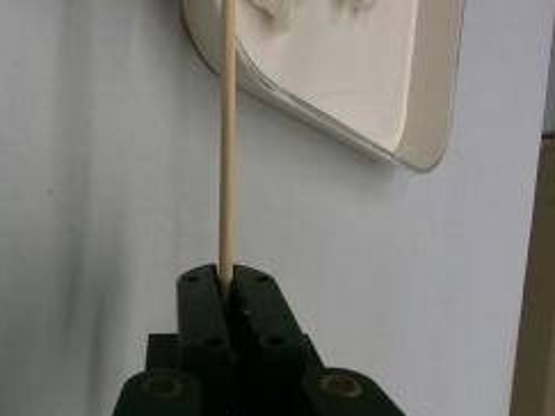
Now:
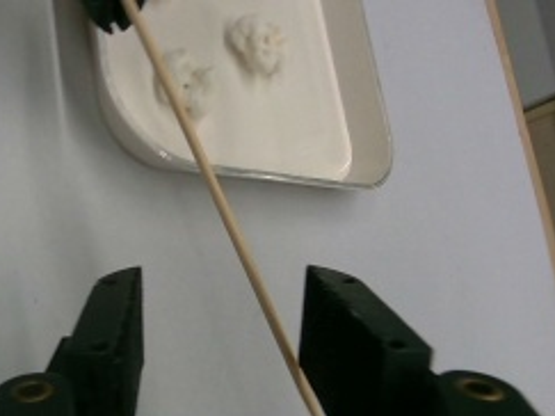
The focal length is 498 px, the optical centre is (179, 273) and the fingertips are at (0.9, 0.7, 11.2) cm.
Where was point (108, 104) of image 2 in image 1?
out of view
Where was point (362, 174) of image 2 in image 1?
[413, 154]
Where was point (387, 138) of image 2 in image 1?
[446, 124]
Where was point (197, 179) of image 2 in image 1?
[256, 104]
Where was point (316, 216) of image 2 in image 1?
[353, 185]
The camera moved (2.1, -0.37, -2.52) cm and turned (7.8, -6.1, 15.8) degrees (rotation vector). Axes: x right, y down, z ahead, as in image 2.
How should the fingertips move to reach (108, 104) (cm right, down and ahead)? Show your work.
Match in image 1: out of view, so can't triangulate
Depth by eye ≈ 14.7 cm
Right of the camera = (x − centre x) × depth / focal length = (108 − 179) × 14.7 / 498 = -2.1 cm
Down from the camera = (y − centre y) × depth / focal length = (104 − 273) × 14.7 / 498 = -5.0 cm
Offset = (right, down, depth) − fingertips = (-2.1, -5.0, 14.7) − (0.9, 0.7, 11.2) = (-3.0, -5.7, 3.5) cm
Between the fingers? no
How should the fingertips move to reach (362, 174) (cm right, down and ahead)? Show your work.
Match in image 1: (413, 154)
Lens distortion: small
Corrected for the turn = (413, 154) rotated by (-7.8, 6.1, -15.8) degrees = (438, 151)
Disparity in x = 438 − 362 = 76 px
Pixels from centre = 438 − 179 = 259 px
Depth = (focal length × move right − pixels from centre × move ahead) / disparity = (498 × 2.1 − 259 × (-2.52)) / 76 = (1045.8 − (-652.68)) / 76 = 1698.48 / 76 = 22.3 cm
Right of the camera = (x − centre x) × depth / focal length = (362 − 179) × 22.3 / 498 = 8.2 cm
Down from the camera = (y − centre y) × depth / focal length = (174 − 273) × 22.3 / 498 = -4.4 cm
Offset = (right, down, depth) − fingertips = (8.2, -4.4, 22.3) − (0.9, 0.7, 11.2) = (7.3, -5.1, 11.1) cm
Between the fingers? no
